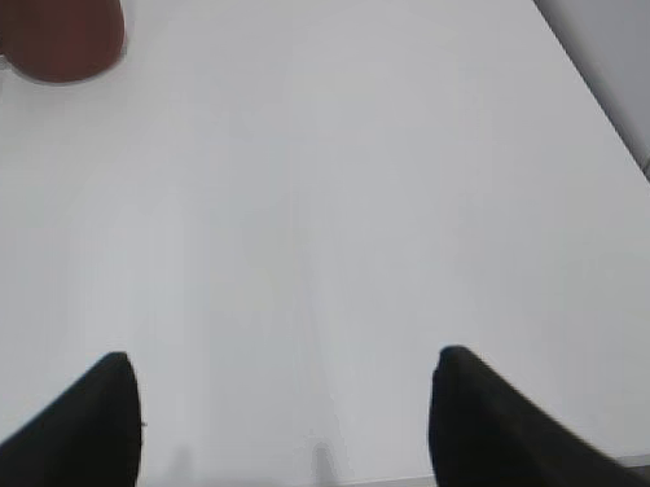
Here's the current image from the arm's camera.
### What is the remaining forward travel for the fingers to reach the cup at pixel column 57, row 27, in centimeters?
Looks like 32.3 cm.

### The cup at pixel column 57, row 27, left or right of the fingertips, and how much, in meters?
Maybe 0.136 m to the left.

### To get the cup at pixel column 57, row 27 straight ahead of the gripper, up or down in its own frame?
The gripper should go up.

